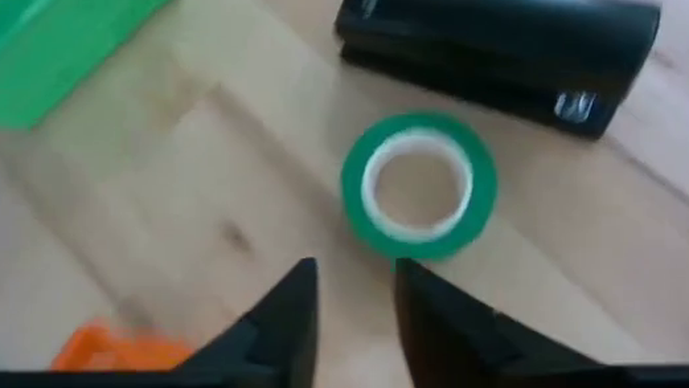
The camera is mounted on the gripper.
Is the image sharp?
No, it's rather blurry.

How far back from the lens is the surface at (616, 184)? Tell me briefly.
Around 0.184 metres.

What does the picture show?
A wooden surface seen past dark gripper fingers, with a roll of green tape, a black stapler-like object, and partly visible green and orange items.

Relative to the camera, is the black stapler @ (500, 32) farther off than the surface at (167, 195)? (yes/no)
no

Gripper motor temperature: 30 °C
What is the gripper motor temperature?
The gripper motor is at 30 °C.

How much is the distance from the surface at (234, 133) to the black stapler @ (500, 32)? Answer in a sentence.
It's about 0.129 metres.

